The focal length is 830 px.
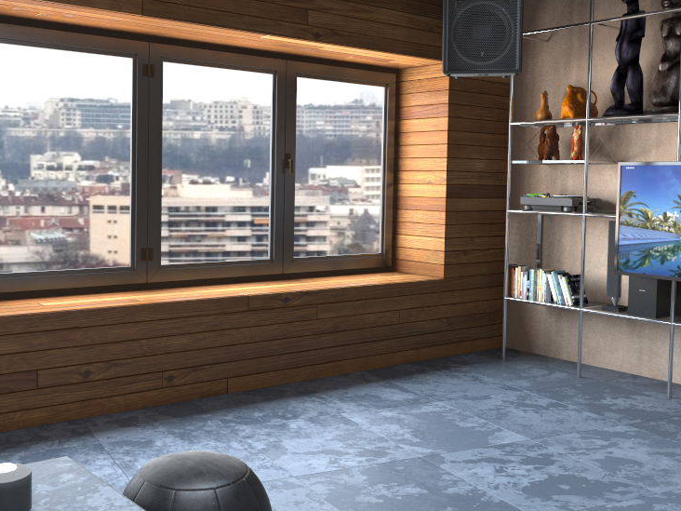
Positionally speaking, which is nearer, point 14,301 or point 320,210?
point 14,301

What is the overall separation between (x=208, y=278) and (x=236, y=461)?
2836 mm

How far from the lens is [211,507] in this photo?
6.34 feet

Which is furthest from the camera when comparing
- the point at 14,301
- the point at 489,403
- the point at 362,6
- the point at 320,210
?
the point at 320,210

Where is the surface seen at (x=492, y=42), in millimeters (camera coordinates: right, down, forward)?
(886, -1245, 4834)

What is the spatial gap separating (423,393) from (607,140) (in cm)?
205

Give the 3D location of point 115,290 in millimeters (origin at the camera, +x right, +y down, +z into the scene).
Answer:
(-1236, 195, 4485)

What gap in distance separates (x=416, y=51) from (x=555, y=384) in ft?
7.21

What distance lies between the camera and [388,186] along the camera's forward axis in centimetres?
578

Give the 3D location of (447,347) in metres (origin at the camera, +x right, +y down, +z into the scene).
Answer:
(0.72, 0.62, 5.63)

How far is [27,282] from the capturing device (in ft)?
13.6

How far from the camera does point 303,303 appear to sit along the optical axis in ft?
15.7

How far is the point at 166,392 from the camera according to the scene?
4.23m

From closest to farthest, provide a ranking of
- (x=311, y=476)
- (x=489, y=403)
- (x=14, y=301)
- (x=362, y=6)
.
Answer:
1. (x=311, y=476)
2. (x=14, y=301)
3. (x=489, y=403)
4. (x=362, y=6)

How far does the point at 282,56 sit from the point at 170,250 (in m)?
1.42

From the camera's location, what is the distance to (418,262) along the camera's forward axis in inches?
225

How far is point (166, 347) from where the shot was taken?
420 centimetres

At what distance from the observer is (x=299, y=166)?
527cm

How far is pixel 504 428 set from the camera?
4028mm

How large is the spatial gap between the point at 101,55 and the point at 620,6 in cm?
319

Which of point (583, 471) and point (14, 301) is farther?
point (14, 301)

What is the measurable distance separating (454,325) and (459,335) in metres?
0.09

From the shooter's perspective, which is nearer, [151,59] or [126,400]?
[126,400]
